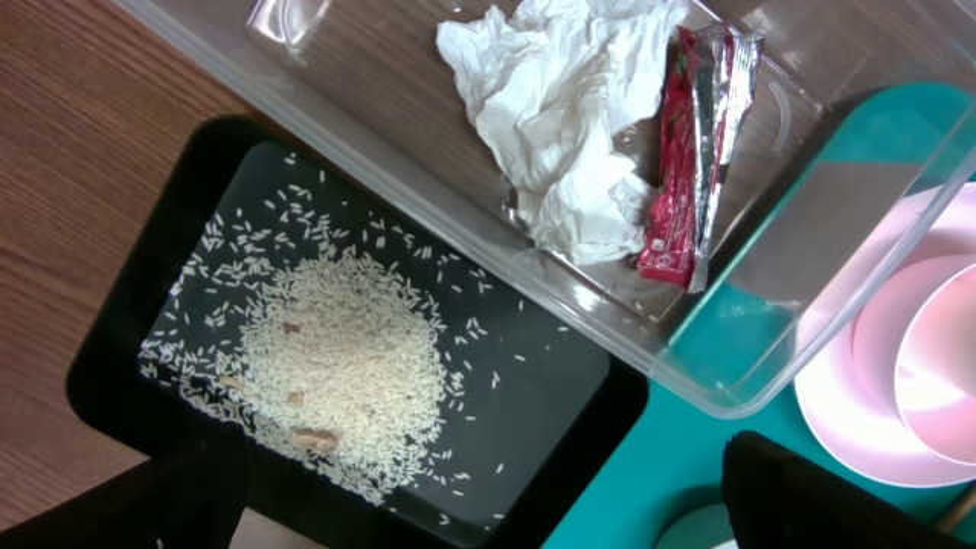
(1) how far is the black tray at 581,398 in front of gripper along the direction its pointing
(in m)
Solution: Roughly 0.174 m.
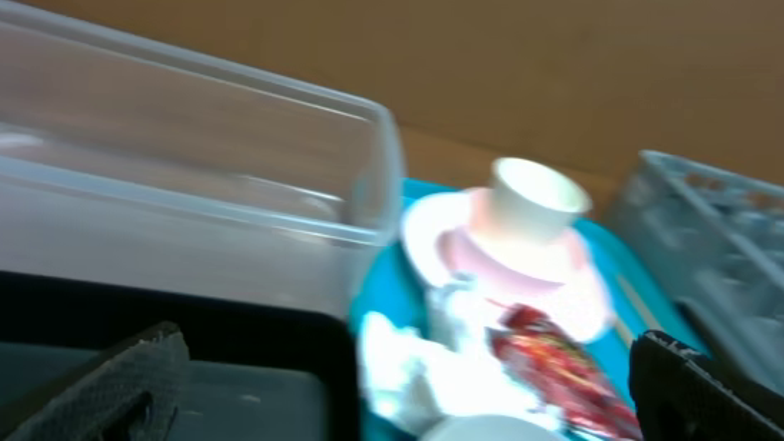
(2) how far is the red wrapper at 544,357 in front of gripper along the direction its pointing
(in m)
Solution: Roughly 0.153 m.
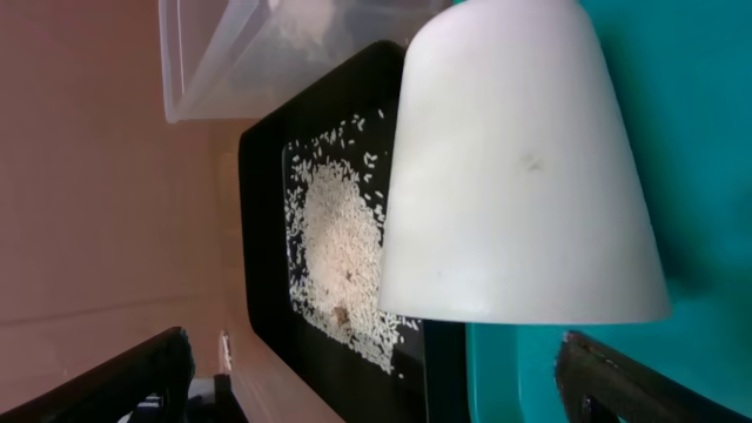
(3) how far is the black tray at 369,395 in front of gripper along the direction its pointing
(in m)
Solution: Roughly 0.097 m.
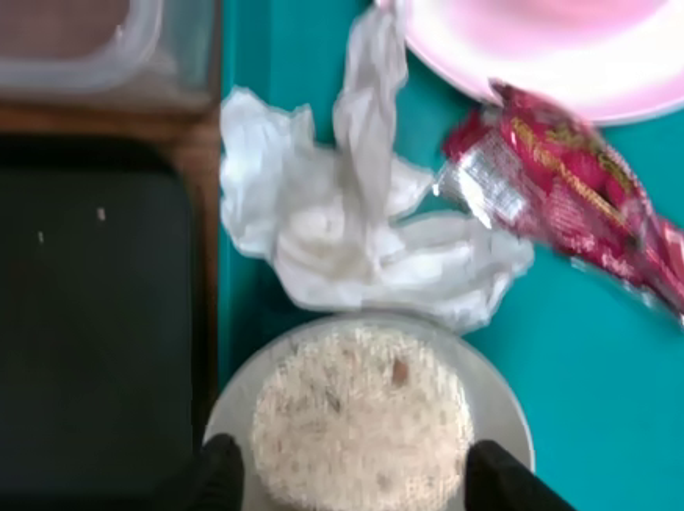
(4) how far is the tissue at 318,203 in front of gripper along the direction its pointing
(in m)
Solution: Roughly 0.097 m.
